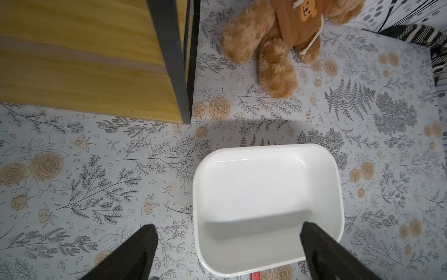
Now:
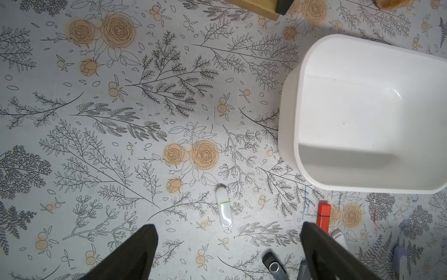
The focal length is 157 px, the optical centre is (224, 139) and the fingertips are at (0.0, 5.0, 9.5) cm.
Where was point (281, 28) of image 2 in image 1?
[193, 129]
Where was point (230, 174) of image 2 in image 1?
[161, 265]
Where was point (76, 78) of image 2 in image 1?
[7, 215]
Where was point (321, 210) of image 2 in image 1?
[252, 276]
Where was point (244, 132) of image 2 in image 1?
[171, 223]
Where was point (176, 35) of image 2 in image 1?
[100, 156]
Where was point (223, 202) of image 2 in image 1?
out of view
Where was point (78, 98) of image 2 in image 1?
[9, 232]
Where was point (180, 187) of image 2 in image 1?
out of view
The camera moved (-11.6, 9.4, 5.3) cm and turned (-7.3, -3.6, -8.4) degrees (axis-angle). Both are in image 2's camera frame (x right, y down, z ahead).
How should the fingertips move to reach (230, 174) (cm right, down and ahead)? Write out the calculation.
In image 1: (161, 265)
Lens distortion: small
Corrected for the turn = (161, 265) rotated by (7.3, 3.6, 8.4) degrees = (162, 224)
Shift in x = 162 - 230 = -68 px
Pixels from centre = 162 - 224 = -62 px
Depth = (focal length * move right - pixels from centre * move ahead) / shift = (157 * (-11.6) - (-62) * 5.3) / (-68) = (-1821.2 - (-328.6)) / (-68) = -1492.6 / (-68) = 21.9 cm
Right of the camera ~ 0.8 cm
Down from the camera ~ 4.6 cm
From the fingertips = (right, down, depth) - fingertips = (0.8, 4.6, 21.9) - (0.0, 5.0, 9.5) = (0.8, -0.4, 12.4) cm
Between the fingers? no
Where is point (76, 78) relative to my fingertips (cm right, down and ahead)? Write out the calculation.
In image 1: (7, 215)
Lens distortion: small, but non-square pixels can throw off triangulation
Depth ~ 18.9 cm
Right of the camera ~ -17.9 cm
Down from the camera ~ -6.9 cm
From the fingertips = (right, down, depth) - fingertips = (-17.9, -6.9, 18.9) - (0.0, 5.0, 9.5) = (-17.9, -11.9, 9.4) cm
Between the fingers? no
